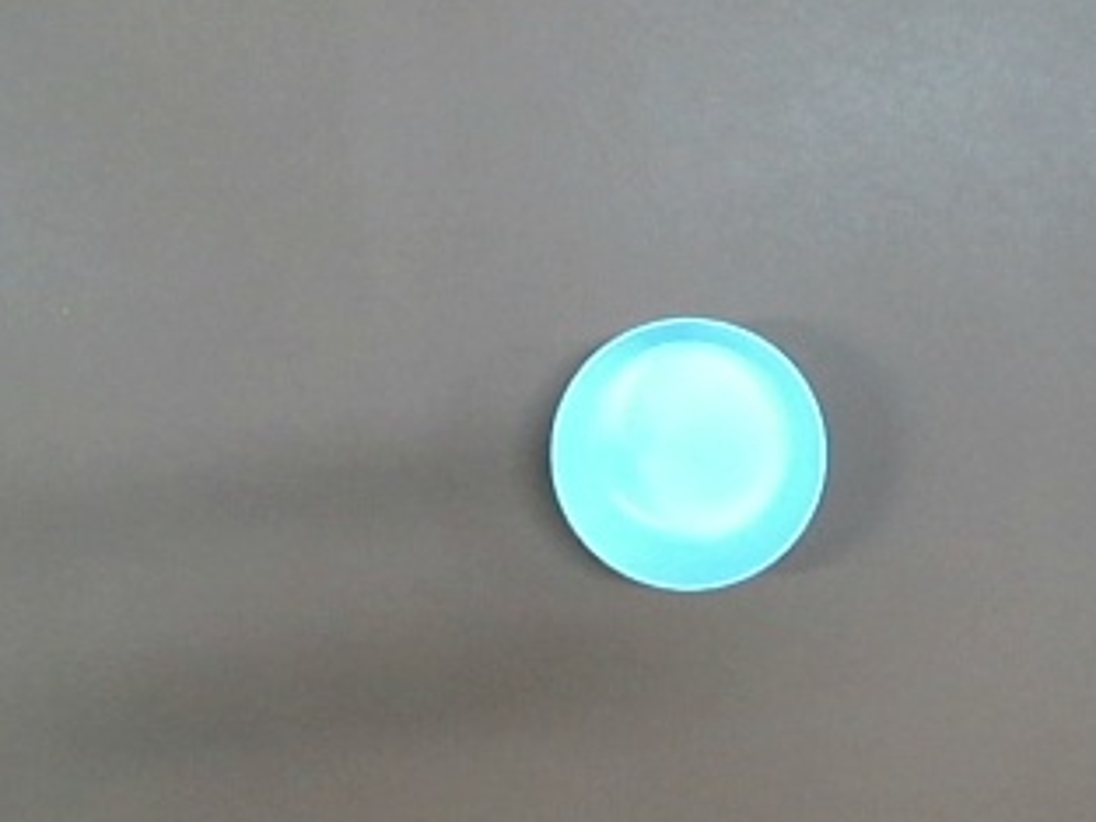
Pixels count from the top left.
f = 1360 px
How wide is the blue bowl where the fingers would close on it? No need to be exact. -> 12 centimetres.
How far away from the viewer does the blue bowl sit? No need to be exact. -> 63 centimetres.
